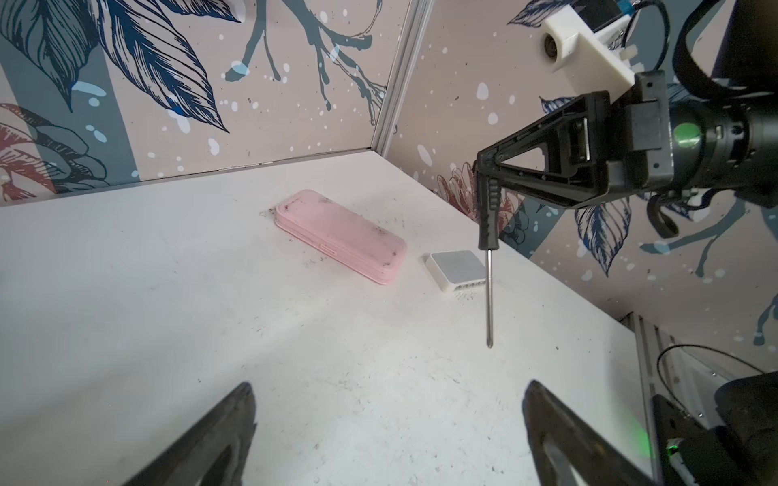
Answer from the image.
distance from fingertips to the pink case @ column 358, row 244:
12.4 inches
